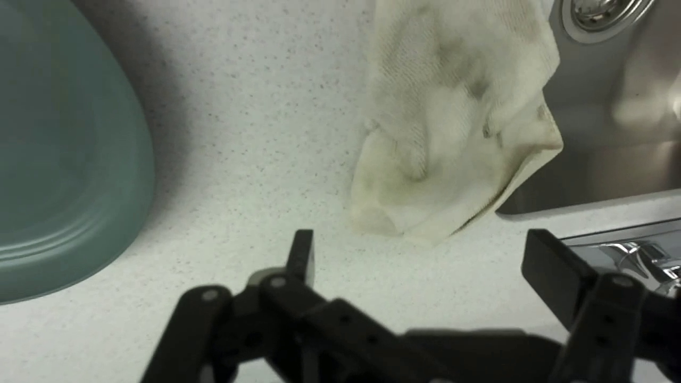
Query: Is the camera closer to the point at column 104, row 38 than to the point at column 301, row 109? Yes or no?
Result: Yes.
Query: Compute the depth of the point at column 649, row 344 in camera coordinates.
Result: Around 114 mm.
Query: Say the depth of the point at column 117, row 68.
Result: Around 208 mm.
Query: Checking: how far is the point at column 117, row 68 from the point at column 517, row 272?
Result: Around 409 mm.
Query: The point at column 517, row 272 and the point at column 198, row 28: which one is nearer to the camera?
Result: The point at column 198, row 28.
